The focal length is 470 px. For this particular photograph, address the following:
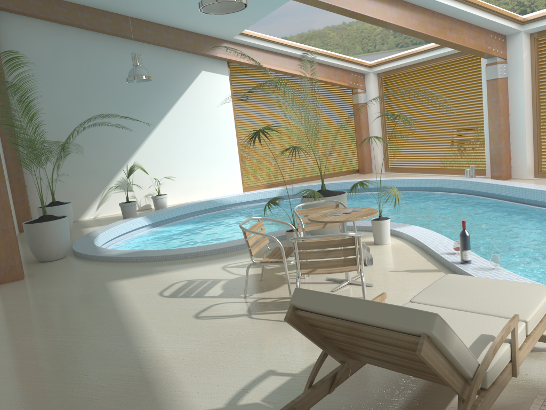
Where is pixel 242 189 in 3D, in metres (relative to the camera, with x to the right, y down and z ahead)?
(-0.87, -0.45, 13.44)

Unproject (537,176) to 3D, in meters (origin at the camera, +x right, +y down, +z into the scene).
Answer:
(5.67, -0.61, 10.14)

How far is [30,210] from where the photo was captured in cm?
1106

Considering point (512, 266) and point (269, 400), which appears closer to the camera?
point (269, 400)

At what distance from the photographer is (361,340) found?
208 cm

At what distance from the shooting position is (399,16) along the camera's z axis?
8785 millimetres

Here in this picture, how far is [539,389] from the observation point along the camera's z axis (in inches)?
105

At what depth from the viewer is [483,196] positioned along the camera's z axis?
10.2 meters

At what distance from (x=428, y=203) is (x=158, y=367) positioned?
7903 mm

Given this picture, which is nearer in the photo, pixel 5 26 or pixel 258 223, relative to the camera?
pixel 258 223

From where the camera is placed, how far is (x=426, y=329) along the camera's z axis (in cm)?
173

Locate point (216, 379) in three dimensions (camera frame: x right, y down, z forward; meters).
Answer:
(-0.38, 1.17, 3.18)

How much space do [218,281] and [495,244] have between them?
3843 millimetres

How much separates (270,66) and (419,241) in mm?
8681

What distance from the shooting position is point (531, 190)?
855cm

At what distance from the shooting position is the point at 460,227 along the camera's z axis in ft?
25.1

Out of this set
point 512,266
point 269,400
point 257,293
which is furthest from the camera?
point 512,266

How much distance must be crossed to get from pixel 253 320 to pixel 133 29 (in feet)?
31.6

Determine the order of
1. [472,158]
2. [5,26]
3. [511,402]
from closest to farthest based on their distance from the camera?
[511,402]
[5,26]
[472,158]

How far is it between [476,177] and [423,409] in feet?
32.0

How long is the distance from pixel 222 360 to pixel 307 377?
2.30 feet

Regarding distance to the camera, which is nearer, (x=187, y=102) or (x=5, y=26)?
(x=5, y=26)

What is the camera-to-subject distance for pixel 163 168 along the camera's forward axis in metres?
12.4
